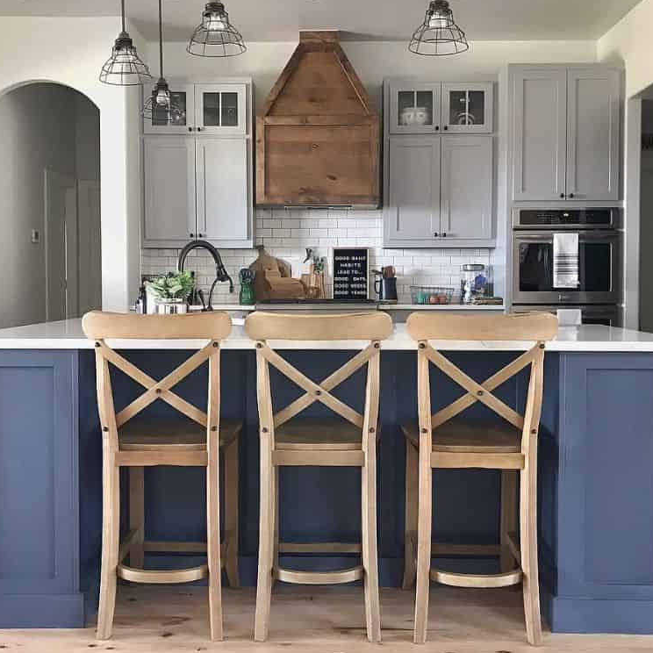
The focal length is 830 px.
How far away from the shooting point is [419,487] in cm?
281

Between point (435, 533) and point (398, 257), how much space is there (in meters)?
3.60

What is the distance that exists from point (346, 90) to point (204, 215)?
1361mm

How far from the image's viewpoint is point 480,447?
255 cm

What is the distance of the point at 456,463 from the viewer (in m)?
2.55

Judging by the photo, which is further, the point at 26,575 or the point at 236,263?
the point at 236,263

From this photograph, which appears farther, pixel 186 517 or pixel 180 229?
pixel 180 229

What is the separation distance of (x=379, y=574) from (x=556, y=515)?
732mm

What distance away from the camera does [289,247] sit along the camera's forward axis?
6.46 m

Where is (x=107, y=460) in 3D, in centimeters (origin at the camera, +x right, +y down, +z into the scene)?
(-67, 41, 256)

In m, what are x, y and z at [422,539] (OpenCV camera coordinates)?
(0.30, 0.65, 2.57)

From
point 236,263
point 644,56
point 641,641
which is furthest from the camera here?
point 236,263

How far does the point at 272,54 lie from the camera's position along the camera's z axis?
6363 mm

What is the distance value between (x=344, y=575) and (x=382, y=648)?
24 cm

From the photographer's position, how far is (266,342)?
253 centimetres

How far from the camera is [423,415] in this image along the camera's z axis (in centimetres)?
252

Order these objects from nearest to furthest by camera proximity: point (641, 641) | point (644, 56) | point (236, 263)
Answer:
1. point (641, 641)
2. point (644, 56)
3. point (236, 263)

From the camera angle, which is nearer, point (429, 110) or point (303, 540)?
point (303, 540)

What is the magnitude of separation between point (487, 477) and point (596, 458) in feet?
1.59

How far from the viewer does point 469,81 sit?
6.07 meters

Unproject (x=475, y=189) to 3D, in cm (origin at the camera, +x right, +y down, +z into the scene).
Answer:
(109, -101, 610)

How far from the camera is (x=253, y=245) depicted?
6247 mm

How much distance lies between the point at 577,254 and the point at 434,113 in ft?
4.71
